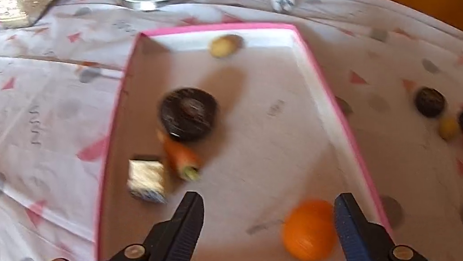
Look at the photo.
### Would someone who claims the small cube near 146,177 lies left of the image centre be mistaken?
A. yes
B. no
B

### If y coordinates were measured upward from the bottom edge of the photo, which of the small tan fruit near 226,45 or the dark round fruit near 189,114 would have the larger y?
A. the small tan fruit
B. the dark round fruit
A

### If the photo were rotated 180 degrees, which side of the small cube near 146,177 would the small tan fruit near 226,45 be on, right or left?
A. right
B. left
B

### Does reaching the small tan fruit near 226,45 with the camera take a longer move than reaching the small cube near 146,177?
A. yes
B. no
A

